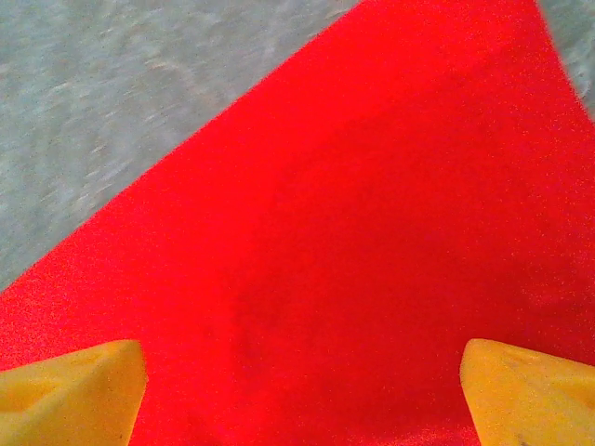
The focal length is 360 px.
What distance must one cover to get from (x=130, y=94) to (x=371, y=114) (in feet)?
0.259

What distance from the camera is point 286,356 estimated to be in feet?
0.387

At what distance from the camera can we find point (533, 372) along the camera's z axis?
0.072 m

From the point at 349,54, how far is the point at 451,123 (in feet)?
0.109

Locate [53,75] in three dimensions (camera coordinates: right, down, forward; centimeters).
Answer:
(-8.6, -5.0, 12.5)

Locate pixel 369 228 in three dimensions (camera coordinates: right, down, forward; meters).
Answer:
(0.020, 0.002, 0.105)

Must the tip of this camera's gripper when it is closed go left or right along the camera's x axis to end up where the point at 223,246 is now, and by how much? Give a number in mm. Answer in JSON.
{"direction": "left", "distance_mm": 26}

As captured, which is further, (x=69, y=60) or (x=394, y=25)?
(x=69, y=60)

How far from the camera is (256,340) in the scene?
122 millimetres

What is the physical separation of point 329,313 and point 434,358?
0.032 metres

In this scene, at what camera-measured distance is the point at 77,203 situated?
0.133m

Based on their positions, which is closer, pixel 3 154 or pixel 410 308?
pixel 410 308

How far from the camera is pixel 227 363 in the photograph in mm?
126

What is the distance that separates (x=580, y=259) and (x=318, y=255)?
0.069m

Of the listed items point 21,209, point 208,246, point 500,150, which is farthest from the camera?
point 21,209

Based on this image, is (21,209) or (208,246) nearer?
(208,246)

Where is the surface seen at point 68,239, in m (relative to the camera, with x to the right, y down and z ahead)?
(-0.087, 0.007, 0.135)

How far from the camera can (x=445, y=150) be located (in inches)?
3.81

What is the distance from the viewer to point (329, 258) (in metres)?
0.109

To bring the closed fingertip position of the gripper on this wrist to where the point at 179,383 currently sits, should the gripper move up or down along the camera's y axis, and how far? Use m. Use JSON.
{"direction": "down", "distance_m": 0.025}

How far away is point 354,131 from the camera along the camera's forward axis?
0.101 metres

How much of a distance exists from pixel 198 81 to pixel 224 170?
0.095 feet

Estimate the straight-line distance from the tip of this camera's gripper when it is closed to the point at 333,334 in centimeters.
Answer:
1.9

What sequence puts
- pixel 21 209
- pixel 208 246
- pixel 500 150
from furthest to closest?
pixel 21 209 → pixel 208 246 → pixel 500 150

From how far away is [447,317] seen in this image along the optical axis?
10.1 centimetres

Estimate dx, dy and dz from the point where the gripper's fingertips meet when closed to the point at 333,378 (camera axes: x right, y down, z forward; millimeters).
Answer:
(9, 14, 18)

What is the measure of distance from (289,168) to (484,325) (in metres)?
0.070
